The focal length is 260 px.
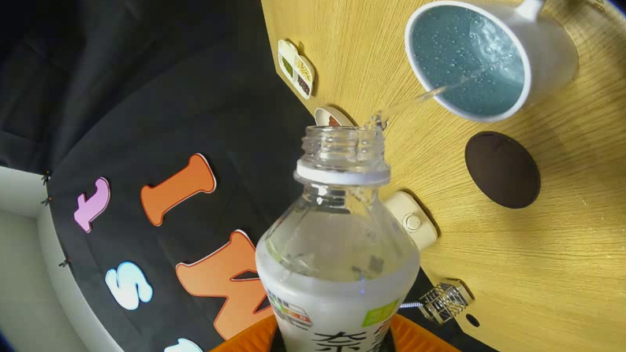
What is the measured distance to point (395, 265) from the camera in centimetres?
7.8

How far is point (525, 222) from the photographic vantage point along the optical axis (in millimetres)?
245

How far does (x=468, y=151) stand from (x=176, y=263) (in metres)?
0.829

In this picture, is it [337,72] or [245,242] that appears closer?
[337,72]

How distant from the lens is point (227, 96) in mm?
828

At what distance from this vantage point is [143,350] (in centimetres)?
61.3

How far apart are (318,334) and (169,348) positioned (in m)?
0.981

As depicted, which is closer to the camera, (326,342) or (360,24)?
(326,342)

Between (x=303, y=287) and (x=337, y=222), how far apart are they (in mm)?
27

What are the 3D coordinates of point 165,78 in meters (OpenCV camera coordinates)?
(-0.610, -0.481, 0.869)

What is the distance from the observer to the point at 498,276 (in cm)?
33.6

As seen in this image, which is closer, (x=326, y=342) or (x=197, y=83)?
(x=326, y=342)

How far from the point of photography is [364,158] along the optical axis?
0.270ft

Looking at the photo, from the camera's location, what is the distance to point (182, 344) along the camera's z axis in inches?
24.40

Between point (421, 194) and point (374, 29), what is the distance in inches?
13.65

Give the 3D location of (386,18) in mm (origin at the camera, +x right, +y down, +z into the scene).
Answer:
(85, -233, 259)

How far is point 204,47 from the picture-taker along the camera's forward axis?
2.898ft

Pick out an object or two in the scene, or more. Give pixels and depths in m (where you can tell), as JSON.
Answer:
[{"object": "dark round coaster", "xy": [502, 170], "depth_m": 0.251}, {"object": "cup", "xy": [551, 58]}]
